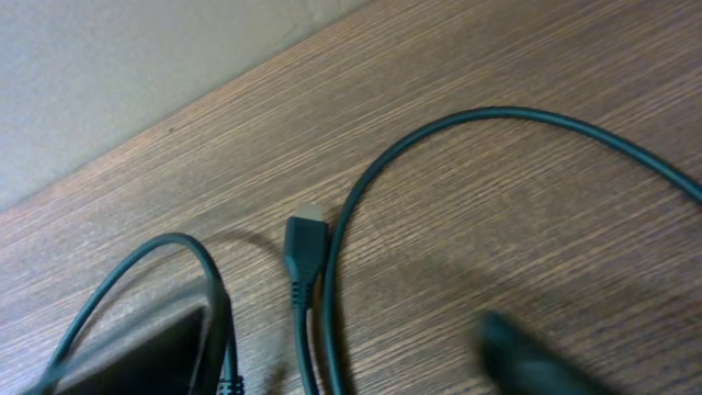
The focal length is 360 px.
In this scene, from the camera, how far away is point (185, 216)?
8.74 inches

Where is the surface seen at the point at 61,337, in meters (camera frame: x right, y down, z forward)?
(-0.165, 0.081, 0.204)

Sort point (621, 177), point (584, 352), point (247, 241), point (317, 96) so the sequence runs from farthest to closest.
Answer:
point (317, 96) → point (247, 241) → point (621, 177) → point (584, 352)

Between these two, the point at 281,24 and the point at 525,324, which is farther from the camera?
the point at 281,24

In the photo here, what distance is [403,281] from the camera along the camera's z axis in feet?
0.537

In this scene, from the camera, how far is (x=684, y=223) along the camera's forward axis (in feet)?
0.469

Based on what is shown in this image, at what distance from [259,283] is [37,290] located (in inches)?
6.34

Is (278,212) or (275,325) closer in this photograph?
(275,325)

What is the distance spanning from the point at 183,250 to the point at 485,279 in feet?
0.545

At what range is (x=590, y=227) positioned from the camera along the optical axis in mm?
152

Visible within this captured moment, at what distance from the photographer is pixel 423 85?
21.9cm

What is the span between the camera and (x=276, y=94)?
10.01 inches

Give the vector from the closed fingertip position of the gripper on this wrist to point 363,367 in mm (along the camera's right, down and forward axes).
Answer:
(7, 37, 56)

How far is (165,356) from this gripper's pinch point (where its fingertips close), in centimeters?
4.4

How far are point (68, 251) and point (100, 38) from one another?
14.1 cm

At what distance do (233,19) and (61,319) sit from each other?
8.64 inches

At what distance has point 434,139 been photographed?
0.197 m

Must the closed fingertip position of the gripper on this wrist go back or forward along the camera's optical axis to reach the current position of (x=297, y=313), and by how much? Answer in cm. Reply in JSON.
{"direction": "forward", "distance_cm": 6.6}

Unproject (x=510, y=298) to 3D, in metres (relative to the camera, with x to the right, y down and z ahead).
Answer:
(0.068, 0.043, 0.148)

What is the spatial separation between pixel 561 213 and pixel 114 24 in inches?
10.83

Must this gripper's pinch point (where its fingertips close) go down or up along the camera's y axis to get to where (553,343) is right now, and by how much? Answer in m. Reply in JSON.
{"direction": "down", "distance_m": 0.022}

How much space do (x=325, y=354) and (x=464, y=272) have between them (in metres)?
0.071

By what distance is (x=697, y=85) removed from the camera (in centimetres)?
16.9

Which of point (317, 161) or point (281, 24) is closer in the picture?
point (317, 161)

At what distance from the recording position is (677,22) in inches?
7.47

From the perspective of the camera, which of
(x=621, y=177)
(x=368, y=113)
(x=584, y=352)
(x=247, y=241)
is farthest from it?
(x=368, y=113)

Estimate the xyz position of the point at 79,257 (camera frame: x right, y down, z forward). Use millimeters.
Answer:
(-176, 40, 231)
